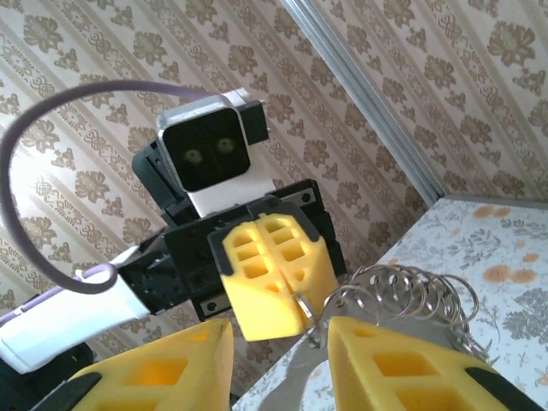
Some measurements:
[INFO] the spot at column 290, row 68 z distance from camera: 77.5 cm
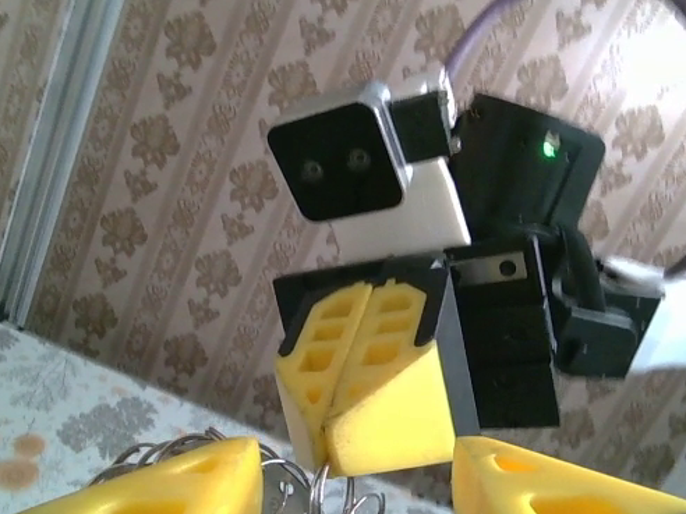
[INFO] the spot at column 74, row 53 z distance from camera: 67.0 cm
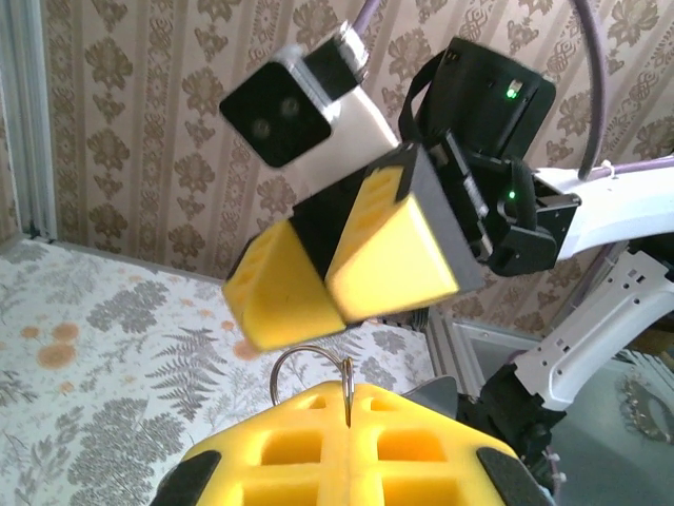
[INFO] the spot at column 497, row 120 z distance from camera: 22.6 cm
